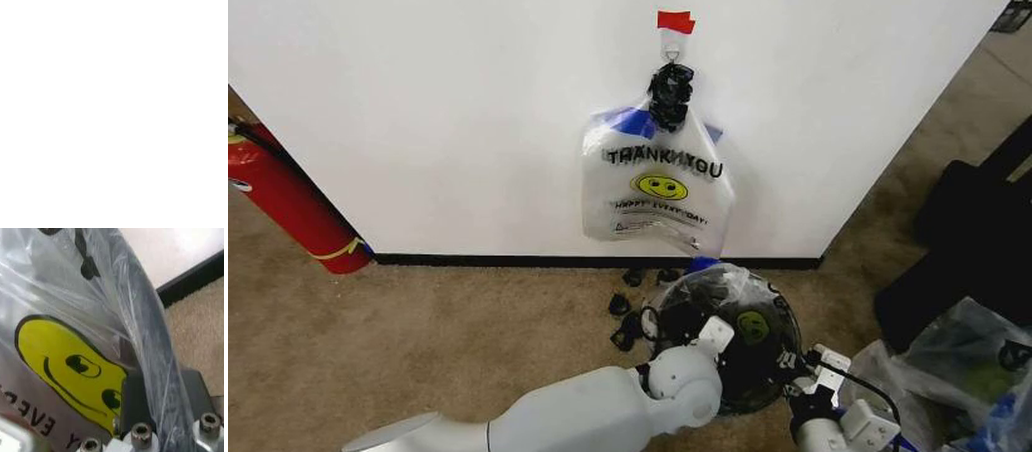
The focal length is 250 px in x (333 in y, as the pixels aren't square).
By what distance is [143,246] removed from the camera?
50.6 centimetres

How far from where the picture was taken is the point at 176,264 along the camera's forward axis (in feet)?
1.797

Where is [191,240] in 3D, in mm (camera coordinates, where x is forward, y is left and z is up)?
(523, -167, 155)

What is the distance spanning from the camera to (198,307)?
0.571 m

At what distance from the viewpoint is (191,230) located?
0.512 metres

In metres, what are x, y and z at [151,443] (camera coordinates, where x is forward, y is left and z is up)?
(0.085, -0.014, -0.027)

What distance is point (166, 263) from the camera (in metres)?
0.539

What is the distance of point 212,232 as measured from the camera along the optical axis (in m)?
0.526

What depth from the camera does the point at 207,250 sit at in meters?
0.548

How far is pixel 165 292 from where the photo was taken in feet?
1.891

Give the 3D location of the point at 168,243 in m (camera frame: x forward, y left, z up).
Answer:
(0.515, -0.118, 0.147)

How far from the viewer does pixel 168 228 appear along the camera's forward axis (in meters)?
0.497
